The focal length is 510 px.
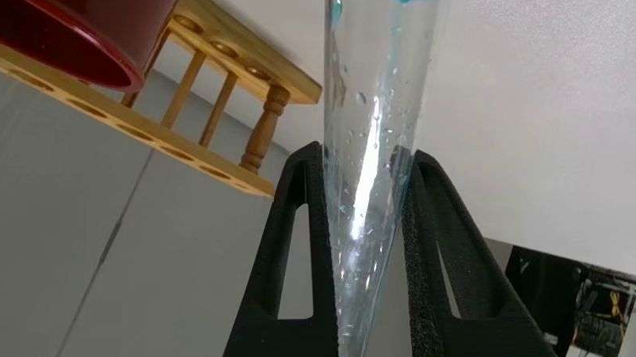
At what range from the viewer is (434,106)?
318mm

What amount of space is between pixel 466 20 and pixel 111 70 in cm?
14.3

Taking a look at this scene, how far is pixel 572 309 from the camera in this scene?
76.64 inches

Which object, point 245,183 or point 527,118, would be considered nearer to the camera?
point 527,118

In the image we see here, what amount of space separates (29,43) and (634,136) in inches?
10.61

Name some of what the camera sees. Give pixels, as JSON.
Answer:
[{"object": "blue tube", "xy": [376, 96]}]

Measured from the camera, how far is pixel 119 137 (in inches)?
19.97

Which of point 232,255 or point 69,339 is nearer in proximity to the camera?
point 69,339

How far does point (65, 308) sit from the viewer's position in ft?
1.619

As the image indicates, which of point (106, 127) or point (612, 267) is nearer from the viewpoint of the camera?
point (106, 127)

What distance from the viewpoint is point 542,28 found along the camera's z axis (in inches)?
7.86

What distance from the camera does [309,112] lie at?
17.37 inches

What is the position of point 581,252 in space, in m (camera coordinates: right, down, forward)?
(0.274, 0.076, 0.526)

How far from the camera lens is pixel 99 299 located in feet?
1.685

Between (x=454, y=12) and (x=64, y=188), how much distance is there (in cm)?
40.2

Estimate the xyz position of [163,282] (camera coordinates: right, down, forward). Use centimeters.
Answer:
(-16.9, 11.5, 56.0)

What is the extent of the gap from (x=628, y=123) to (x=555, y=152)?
6.9cm

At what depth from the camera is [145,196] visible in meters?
0.534
